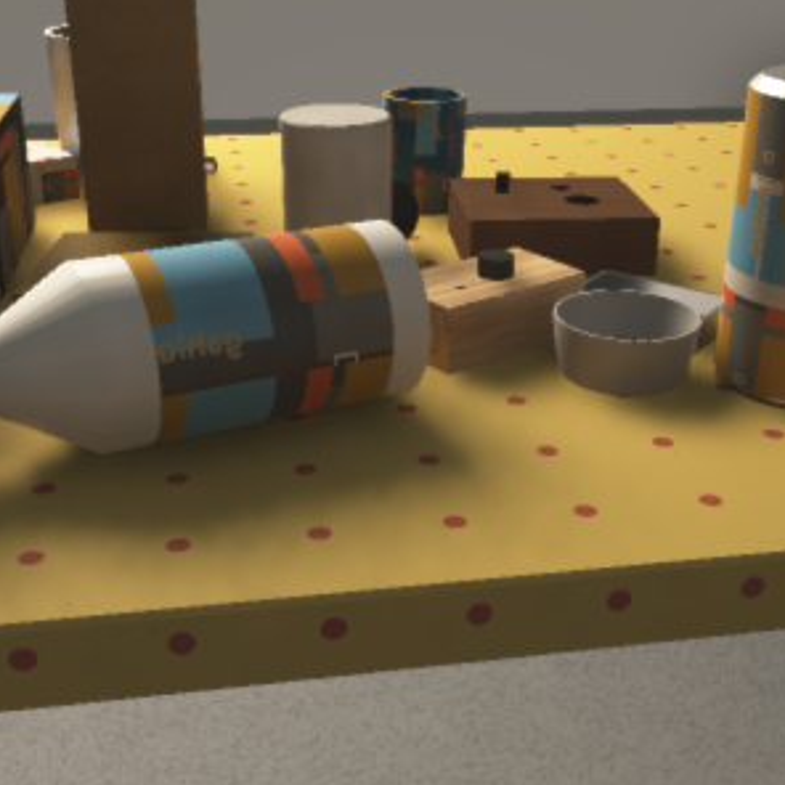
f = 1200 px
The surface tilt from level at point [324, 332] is 76°.
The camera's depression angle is 24°.
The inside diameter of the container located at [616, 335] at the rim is 5.7 cm.
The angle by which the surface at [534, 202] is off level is 0°.
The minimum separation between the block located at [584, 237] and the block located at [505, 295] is 4.0 cm.
